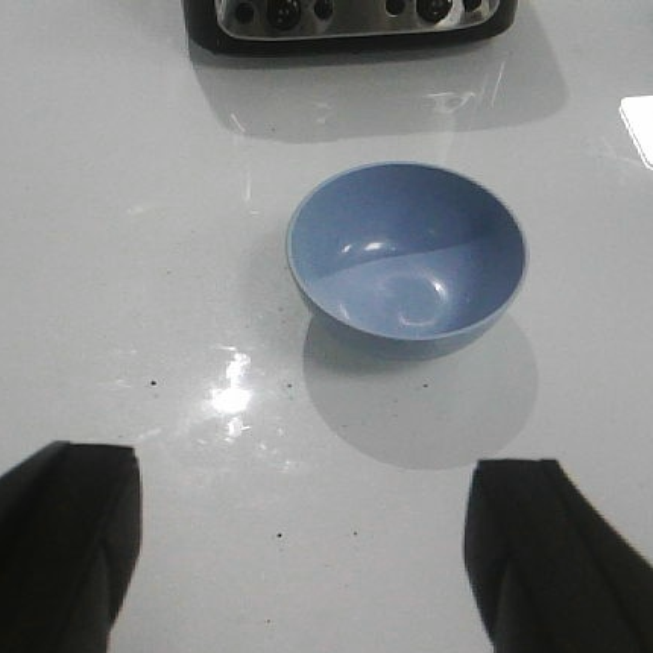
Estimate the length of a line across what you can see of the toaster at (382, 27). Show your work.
Actual size ~ 25.5 cm
Endpoints: (187, 27), (506, 27)
Size in pixels = 506 - 187 = 319 px
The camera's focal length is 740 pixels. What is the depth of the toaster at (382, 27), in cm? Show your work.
Distance = focal length * actual size / size in pixels = 740 * 25.5 / 319 = 59.2 cm
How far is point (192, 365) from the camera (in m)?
0.436
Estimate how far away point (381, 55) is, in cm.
61.8
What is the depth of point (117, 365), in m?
0.437
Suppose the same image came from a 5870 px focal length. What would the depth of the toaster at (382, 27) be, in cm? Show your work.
Distance = focal length * actual size / size in pixels = 5870 * 25.5 / 319 = 469.2 cm
